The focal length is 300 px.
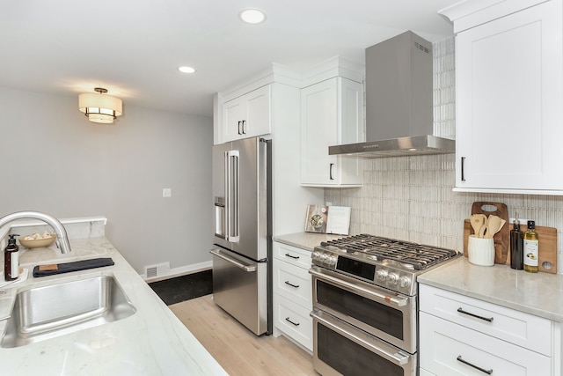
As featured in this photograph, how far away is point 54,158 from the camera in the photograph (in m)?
3.43

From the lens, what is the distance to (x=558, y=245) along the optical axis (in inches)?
64.4

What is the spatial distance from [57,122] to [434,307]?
4084 millimetres

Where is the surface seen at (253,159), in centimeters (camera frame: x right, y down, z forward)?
(-24, -24, 254)

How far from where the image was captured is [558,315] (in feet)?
3.76

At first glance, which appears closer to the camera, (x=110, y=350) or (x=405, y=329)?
(x=110, y=350)

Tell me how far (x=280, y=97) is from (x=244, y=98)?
460mm

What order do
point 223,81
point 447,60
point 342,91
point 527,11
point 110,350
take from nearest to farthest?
point 110,350 < point 527,11 < point 447,60 < point 342,91 < point 223,81

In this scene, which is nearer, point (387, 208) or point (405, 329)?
point (405, 329)

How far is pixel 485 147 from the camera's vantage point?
1.62 metres

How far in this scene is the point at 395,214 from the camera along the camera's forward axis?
241cm

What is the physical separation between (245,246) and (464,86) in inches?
78.7

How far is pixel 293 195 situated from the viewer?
9.04 feet

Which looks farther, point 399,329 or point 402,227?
point 402,227

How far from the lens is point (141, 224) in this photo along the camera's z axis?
4027mm

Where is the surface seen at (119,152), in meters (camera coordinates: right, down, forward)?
(-2.08, -0.45, 3.84)

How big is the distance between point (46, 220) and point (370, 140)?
1.87 m

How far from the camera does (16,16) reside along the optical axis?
69.4 inches

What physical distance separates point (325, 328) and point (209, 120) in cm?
355

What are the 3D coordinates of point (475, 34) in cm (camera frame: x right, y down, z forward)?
(106, -84, 164)

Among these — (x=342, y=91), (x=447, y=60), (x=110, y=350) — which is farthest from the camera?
(x=342, y=91)

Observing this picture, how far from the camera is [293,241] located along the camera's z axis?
242 cm

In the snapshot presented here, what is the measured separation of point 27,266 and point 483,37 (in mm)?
2912
